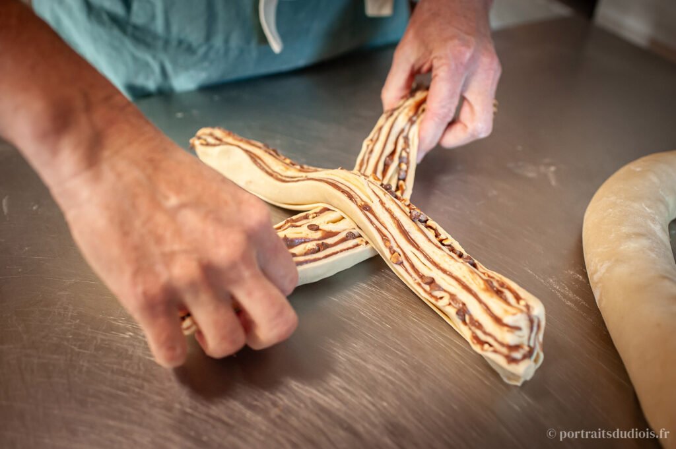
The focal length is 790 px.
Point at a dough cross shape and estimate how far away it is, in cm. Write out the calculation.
Location: (386, 231)
Edge pixels: (204, 128), (540, 341)
Apparent size = sqrt((540 - 204)^2 + (341 - 128)^2) = 398 px
Actual size: about 22.5 cm
Distance = focal length * actual size / apparent size = 790 * 22.5 / 398 = 44.7 cm
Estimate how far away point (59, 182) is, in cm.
32.3
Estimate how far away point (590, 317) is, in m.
0.45
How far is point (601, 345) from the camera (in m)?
0.43
